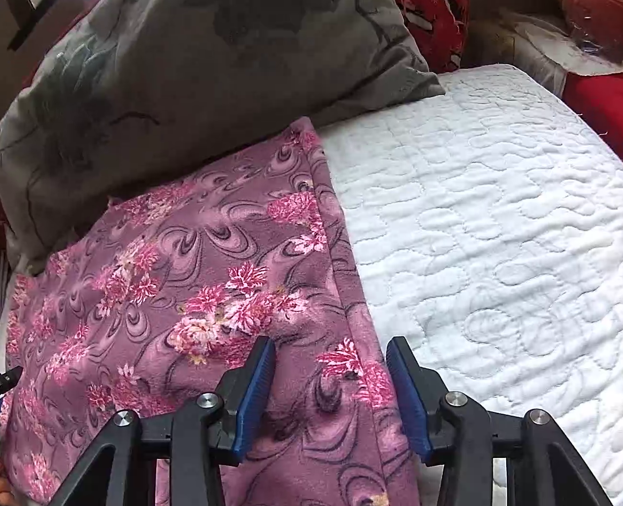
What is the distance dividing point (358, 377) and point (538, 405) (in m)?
0.080

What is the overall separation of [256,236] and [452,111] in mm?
184

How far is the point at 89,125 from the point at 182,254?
8.71 inches

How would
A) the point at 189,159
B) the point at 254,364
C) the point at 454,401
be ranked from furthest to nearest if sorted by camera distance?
the point at 189,159, the point at 254,364, the point at 454,401

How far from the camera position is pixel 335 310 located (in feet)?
0.415

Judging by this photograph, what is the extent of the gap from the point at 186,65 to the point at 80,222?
0.249 metres

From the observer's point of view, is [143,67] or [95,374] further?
[143,67]

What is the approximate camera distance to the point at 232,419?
0.071m

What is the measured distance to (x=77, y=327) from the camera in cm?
17.1

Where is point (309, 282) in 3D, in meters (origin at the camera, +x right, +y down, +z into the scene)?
(-0.001, 0.014, 0.138)

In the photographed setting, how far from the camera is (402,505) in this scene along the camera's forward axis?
0.071m

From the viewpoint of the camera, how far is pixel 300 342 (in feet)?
0.393

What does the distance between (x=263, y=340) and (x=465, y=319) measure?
8.8cm

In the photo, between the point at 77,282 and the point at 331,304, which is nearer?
the point at 331,304

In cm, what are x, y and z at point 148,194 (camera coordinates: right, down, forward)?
(-15.8, -5.8, 25.3)

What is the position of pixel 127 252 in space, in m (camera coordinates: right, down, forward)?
(-0.142, -0.002, 0.197)

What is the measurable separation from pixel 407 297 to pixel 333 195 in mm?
74

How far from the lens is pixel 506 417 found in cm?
6.3

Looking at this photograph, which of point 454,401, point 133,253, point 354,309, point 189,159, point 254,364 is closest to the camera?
point 454,401

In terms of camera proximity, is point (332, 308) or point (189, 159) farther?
point (189, 159)

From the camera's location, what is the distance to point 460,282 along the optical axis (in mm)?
128

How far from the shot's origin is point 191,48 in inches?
7.79

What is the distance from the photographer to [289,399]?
0.344 feet
